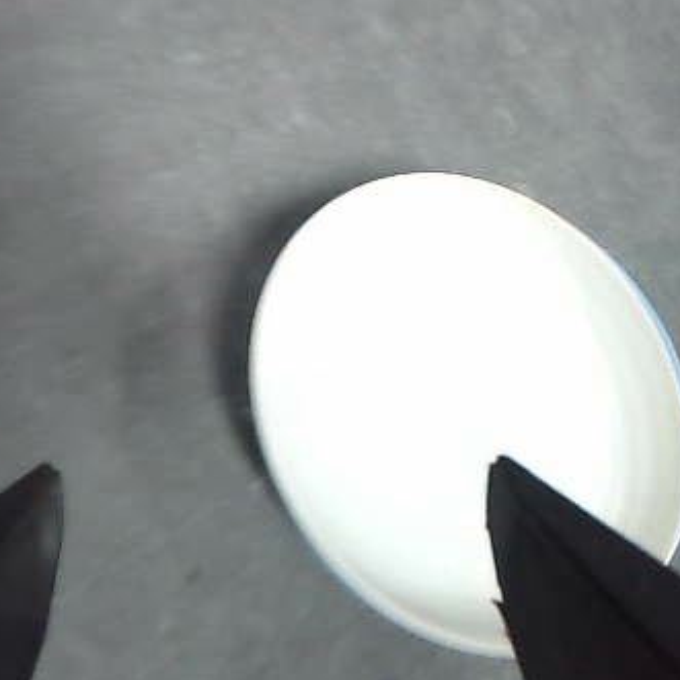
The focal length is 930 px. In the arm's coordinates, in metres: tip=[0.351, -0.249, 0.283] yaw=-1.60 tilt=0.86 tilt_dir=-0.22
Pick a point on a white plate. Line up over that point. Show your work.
White plate: at (469, 389)
Spot straight below the gripper: (133, 658)
Gap right in the picture: about 0.142 m
Gap up in the picture: about 0.112 m
Picture right, in the arm's axes = (cos(yaw), sin(yaw)) = (cos(-1.60), sin(-1.60)) = (-0.029, -1.000)
Picture up, in the arm's axes = (-sin(yaw), cos(yaw)) = (1.000, -0.029)
Move = gap right * picture right + gap up * picture up = 0.142 * (-0.029, -1.000) + 0.112 * (1.000, -0.029) = (0.108, -0.145) m
Goal = tip + move = (0.351, -0.249) + (0.108, -0.145) = (0.459, -0.394) m
Length of the move = sqrt(0.108^2 + (-0.145)^2) = 0.181 m
Lined up to begin with (within 0.02 m)? 0.181 >= 0.02, so no
